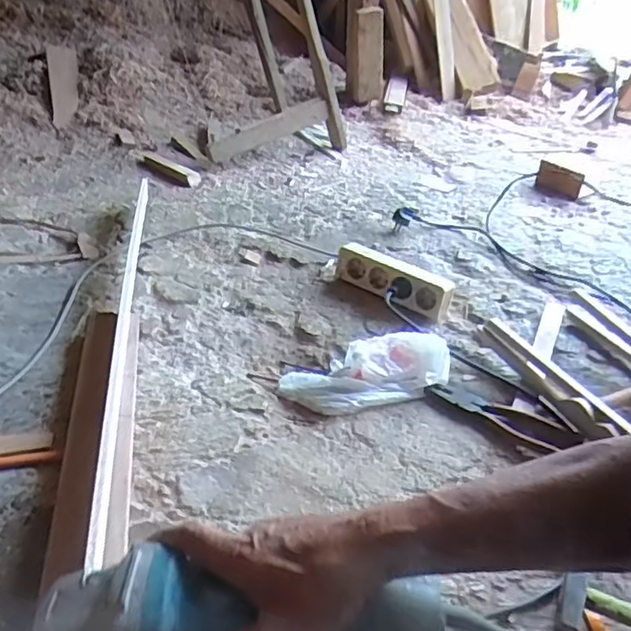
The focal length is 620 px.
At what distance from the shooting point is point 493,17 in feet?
6.167

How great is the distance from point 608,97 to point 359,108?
84.7 cm

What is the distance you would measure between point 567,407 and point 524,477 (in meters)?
0.435

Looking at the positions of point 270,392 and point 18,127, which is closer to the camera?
point 270,392

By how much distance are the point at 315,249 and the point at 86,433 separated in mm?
562

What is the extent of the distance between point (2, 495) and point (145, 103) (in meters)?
1.229

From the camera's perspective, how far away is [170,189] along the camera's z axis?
1.290 meters

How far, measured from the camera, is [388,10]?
1890 mm

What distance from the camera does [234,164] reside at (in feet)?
4.716

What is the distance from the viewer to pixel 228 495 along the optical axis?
0.647 metres

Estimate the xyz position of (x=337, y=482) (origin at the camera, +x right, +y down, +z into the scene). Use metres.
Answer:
(0.024, 0.182, 0.675)

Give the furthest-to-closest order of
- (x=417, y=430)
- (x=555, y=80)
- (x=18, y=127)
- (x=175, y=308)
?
(x=555, y=80) → (x=18, y=127) → (x=175, y=308) → (x=417, y=430)

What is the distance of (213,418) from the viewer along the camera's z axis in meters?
0.744

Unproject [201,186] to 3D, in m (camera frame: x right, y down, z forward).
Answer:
(-0.243, -0.272, 1.311)

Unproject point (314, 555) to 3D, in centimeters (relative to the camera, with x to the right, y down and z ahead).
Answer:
(-0.1, 14.0, 36.2)

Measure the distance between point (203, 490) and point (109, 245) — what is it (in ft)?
1.921

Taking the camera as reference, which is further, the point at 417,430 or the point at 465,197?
the point at 465,197

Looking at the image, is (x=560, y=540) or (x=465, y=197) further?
(x=465, y=197)

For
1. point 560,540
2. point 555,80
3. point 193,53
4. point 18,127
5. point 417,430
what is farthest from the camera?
point 555,80

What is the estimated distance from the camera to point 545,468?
1.244 feet

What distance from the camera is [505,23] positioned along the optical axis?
6.295 ft

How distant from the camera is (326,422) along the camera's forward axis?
759 mm

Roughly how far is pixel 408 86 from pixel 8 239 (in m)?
1.344
